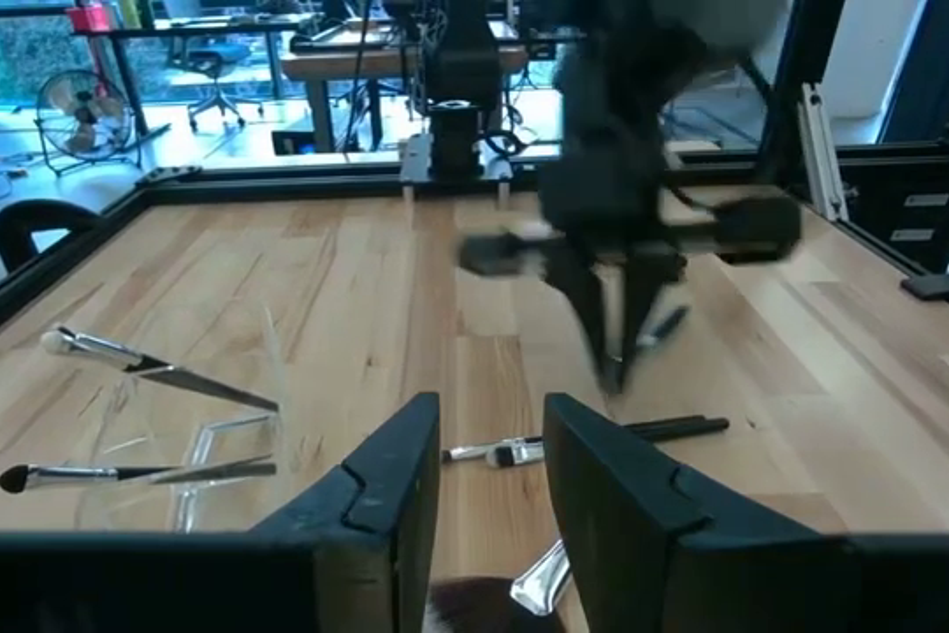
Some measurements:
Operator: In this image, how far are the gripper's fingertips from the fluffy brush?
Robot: about 157 mm
